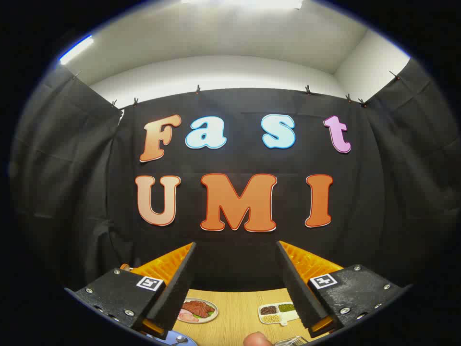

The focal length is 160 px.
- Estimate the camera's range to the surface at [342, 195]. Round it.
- around 26 in
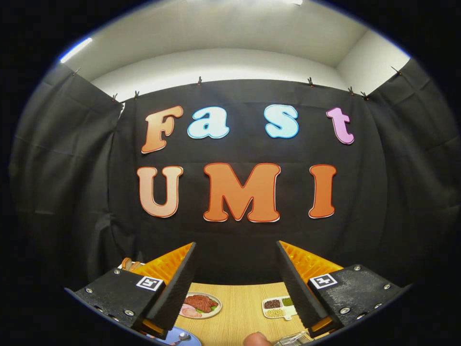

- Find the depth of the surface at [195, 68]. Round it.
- around 39 in
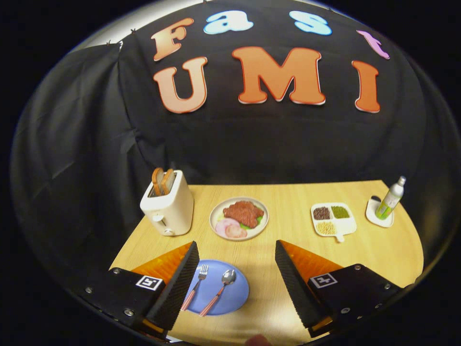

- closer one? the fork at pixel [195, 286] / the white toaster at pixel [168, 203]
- the fork
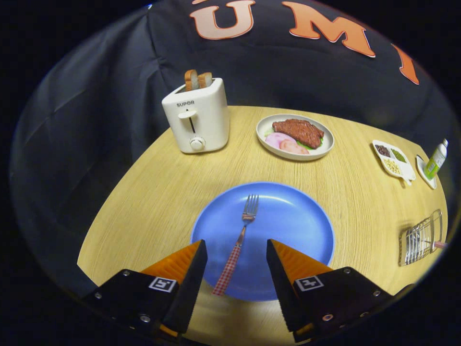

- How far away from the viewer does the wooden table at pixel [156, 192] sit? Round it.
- around 12 in
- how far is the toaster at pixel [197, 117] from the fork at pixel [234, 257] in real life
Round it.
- around 11 in
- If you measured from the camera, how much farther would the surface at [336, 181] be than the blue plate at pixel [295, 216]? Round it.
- around 2 in
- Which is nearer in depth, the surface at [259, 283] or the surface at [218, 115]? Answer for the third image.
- the surface at [259, 283]
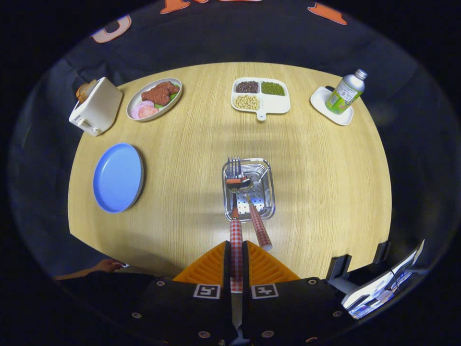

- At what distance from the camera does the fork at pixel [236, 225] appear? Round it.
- around 6 in
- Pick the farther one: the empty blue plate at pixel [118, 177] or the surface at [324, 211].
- the empty blue plate at pixel [118, 177]
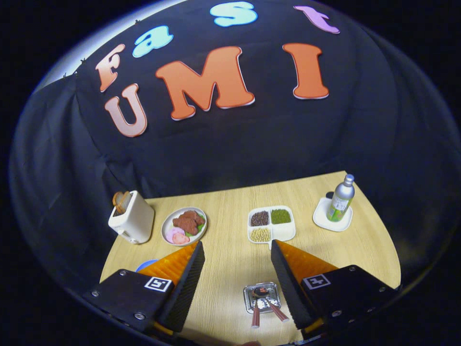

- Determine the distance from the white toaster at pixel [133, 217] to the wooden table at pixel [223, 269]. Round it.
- around 16 in
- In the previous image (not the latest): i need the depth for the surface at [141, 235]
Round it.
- around 13 in
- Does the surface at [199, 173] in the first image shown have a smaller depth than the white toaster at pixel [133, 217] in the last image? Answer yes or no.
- no
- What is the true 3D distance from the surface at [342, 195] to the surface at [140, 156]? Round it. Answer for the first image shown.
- around 47 in
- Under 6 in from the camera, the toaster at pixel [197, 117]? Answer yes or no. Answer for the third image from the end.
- no
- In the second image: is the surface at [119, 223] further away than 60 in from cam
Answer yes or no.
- no
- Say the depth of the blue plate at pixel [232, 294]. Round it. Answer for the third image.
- around 11 in
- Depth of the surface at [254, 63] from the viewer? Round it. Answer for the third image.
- around 19 in
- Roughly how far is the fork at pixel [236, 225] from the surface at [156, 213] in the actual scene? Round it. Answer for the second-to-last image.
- around 10 in
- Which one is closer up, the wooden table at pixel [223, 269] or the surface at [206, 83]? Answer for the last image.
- the wooden table at pixel [223, 269]
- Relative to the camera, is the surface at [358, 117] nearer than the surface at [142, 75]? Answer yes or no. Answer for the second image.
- yes
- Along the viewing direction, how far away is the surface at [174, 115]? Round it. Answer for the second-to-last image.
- around 16 in
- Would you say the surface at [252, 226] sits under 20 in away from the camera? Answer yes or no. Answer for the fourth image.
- yes
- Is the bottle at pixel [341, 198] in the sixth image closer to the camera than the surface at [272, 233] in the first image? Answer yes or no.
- yes
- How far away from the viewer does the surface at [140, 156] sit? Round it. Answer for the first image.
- around 34 in
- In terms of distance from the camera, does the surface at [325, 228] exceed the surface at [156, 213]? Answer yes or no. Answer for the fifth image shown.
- no
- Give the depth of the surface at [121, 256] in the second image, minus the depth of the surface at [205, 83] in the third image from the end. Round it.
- 16 in
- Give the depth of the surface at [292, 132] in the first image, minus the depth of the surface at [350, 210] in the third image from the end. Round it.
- 22 in
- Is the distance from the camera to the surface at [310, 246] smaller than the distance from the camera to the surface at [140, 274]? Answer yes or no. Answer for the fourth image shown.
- no
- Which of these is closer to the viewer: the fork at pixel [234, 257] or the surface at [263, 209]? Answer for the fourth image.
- the fork at pixel [234, 257]
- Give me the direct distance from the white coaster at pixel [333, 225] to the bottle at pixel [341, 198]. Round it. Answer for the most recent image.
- around 5 in
